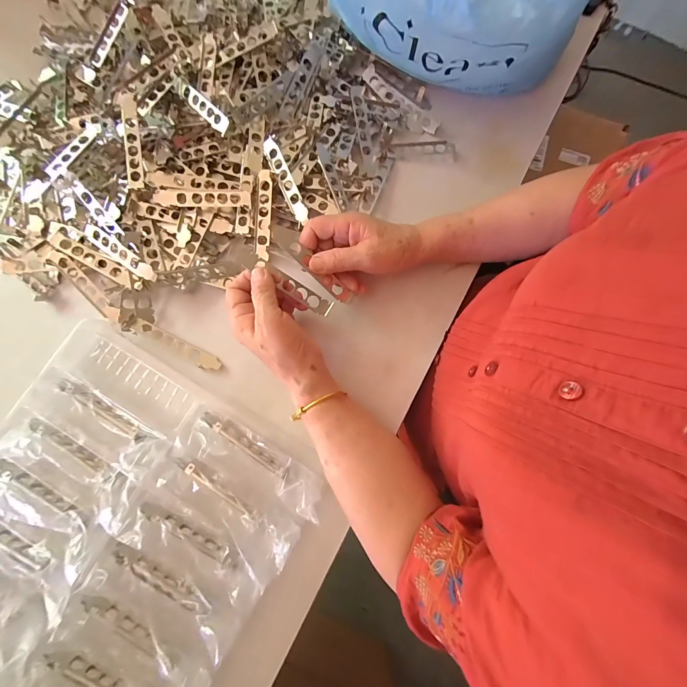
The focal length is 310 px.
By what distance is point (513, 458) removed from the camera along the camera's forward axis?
19.7 cm

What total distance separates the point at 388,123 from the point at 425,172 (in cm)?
8.5

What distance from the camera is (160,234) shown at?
395 mm

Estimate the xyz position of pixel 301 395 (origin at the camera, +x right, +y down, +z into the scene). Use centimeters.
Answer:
(-4.3, 5.2, 31.4)

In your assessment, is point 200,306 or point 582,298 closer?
point 582,298

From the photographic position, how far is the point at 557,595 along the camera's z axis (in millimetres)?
173

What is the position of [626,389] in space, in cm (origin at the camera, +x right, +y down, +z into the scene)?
(16.5, 2.7, 18.1)

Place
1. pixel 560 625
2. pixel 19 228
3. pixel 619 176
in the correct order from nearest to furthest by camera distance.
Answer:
pixel 560 625 < pixel 619 176 < pixel 19 228

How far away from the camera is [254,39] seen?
40.4cm

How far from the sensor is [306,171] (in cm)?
40.0

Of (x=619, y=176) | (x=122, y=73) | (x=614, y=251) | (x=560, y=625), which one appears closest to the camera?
(x=560, y=625)

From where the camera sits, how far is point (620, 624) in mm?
147

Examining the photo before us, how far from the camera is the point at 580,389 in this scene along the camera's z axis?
196mm

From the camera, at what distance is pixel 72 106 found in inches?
16.18

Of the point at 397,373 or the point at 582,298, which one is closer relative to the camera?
the point at 582,298

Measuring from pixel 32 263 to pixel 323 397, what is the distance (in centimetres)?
39.9

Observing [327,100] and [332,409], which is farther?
[327,100]

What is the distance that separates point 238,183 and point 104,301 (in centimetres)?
22.3

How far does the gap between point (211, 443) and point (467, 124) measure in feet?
1.792

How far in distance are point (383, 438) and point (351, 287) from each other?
0.178 meters

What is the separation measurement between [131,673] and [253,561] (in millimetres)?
171

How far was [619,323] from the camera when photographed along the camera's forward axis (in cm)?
19.0

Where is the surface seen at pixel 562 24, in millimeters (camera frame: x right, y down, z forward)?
(249, -362, 352)
